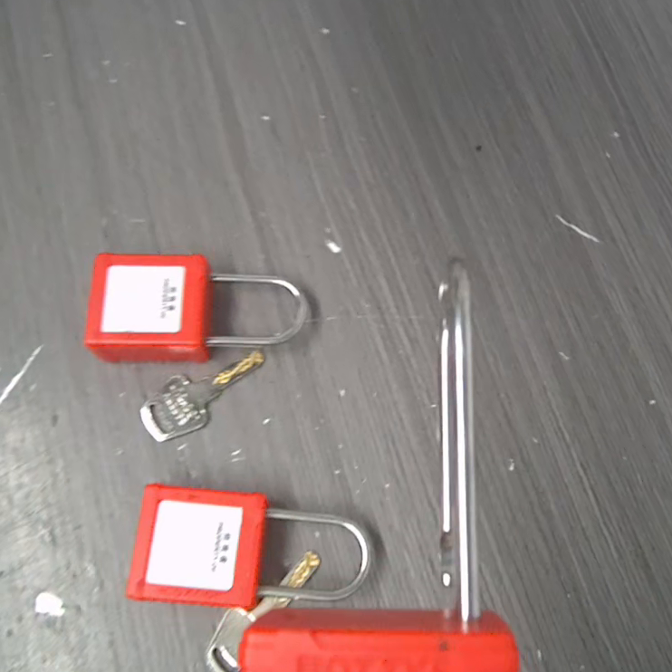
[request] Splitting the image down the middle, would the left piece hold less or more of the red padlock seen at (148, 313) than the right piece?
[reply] more
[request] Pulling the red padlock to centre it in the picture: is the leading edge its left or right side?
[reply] right
